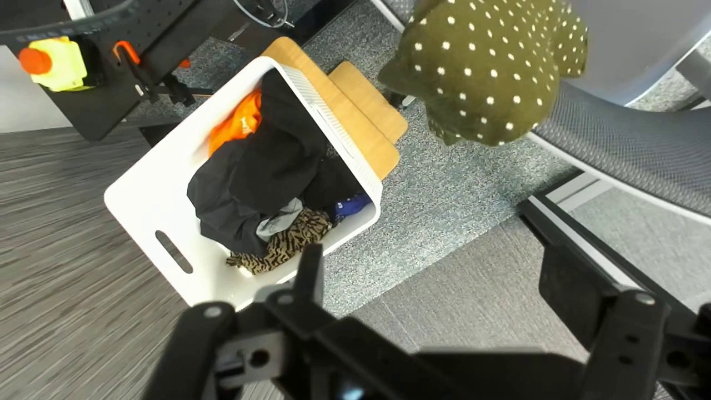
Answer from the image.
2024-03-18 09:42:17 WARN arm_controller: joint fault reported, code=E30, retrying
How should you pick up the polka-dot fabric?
Pinch a fold and lift gently
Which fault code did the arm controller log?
E30
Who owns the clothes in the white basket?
I can't tell from the photo who owns them.
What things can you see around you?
I can see a white basket of clothes, a green polka-dot cloth, a grey mesh chair, some wooden pieces, a yellow and orange object, and my black gripper.
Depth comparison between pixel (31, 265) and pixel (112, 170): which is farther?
Pixel (112, 170) sits farther back.
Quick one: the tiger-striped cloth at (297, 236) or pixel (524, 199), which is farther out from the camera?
Pixel (524, 199) sits farther back.
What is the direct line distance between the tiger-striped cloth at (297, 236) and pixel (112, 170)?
Somewhere around 0.648 meters.
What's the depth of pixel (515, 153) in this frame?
The depth is 1.395 meters.
